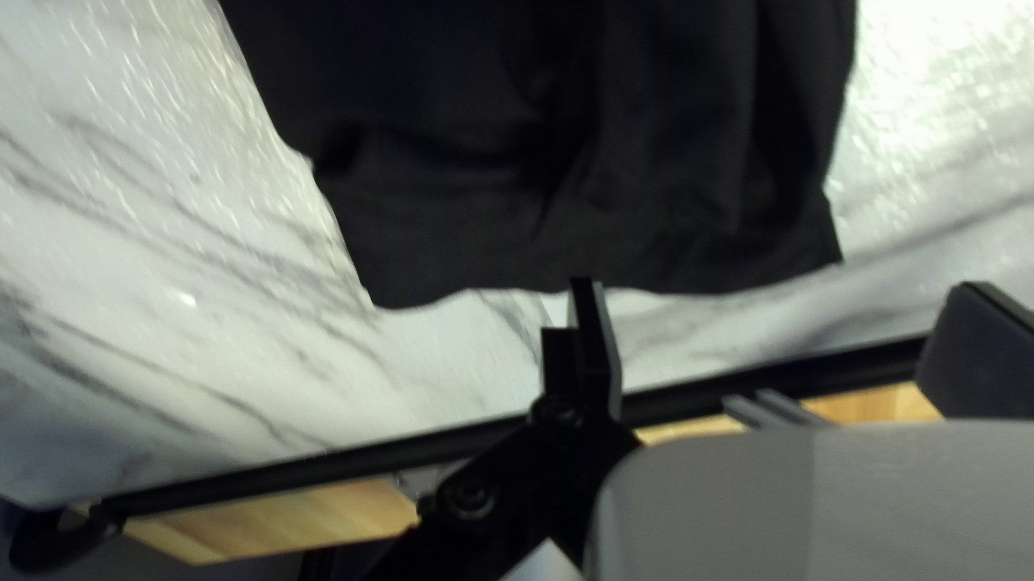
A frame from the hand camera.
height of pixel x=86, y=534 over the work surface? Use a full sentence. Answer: Relative to the work surface, the height of pixel x=86, y=534 is 3.0 cm.
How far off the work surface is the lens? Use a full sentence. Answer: The lens's height over the work surface is 20.3 cm.
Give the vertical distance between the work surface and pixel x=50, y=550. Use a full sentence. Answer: Relative to the work surface, the height of pixel x=50, y=550 is 3.7 cm.
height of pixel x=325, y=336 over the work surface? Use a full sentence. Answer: Relative to the work surface, the height of pixel x=325, y=336 is 0.0 cm.
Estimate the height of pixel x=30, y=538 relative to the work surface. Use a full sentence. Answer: Relative to the work surface, the height of pixel x=30, y=538 is 2.2 cm.
